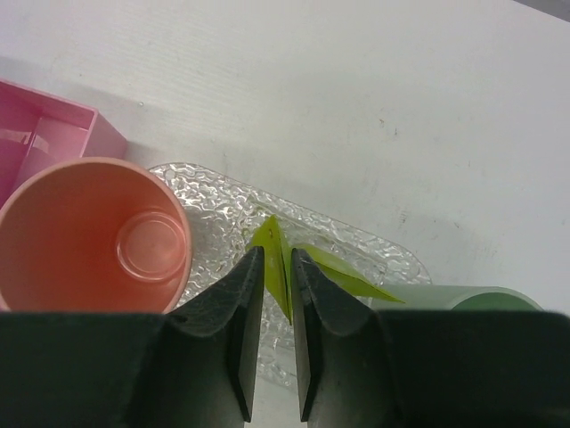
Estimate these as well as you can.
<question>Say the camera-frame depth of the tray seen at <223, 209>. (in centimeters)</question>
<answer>29.4 cm.</answer>
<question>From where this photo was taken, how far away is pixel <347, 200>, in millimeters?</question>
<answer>313 mm.</answer>
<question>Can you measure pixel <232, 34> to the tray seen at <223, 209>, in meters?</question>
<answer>0.156 m.</answer>
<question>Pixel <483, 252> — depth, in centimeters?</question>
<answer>33.0 cm.</answer>
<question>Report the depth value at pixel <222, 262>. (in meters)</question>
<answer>0.291 m.</answer>
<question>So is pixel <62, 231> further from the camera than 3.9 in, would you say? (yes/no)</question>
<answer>Yes.</answer>
